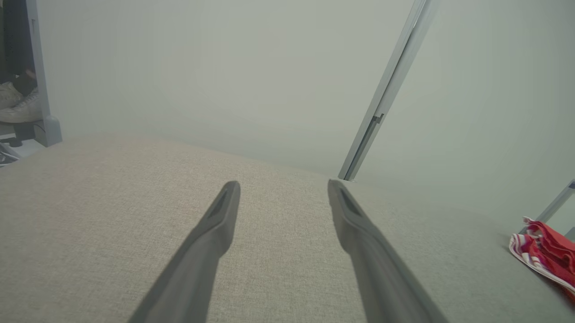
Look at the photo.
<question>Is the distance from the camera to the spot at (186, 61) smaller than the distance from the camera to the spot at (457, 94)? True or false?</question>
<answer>true</answer>
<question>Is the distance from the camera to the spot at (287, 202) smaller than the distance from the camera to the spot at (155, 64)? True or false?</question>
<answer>true</answer>
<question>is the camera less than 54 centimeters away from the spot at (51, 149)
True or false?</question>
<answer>true</answer>
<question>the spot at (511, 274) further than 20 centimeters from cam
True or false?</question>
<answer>true</answer>
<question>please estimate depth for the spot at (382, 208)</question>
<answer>41.5 centimeters</answer>
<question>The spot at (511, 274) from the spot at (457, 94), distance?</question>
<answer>58.9 centimeters</answer>
